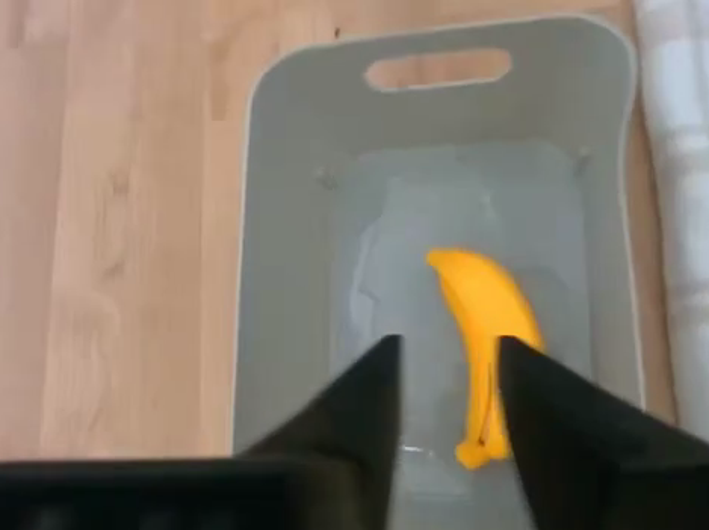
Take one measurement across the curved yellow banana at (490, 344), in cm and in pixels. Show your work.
Real size ≈ 8.4 cm
Edges: (477, 253), (507, 457)
Size in the image = √((507 - 477)² + (457 - 253)²) = 206 px
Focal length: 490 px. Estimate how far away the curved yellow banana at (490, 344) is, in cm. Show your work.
Distance = focal length × real size / size in the image = 490 × 8.4 / 206 = 20.0 cm
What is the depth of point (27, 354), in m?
0.27
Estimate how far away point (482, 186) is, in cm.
24.1
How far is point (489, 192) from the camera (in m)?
0.24
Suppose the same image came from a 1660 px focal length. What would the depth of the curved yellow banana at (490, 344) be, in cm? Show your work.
Distance = focal length × real size / size in the image = 1660 × 8.4 / 206 = 67.7 cm
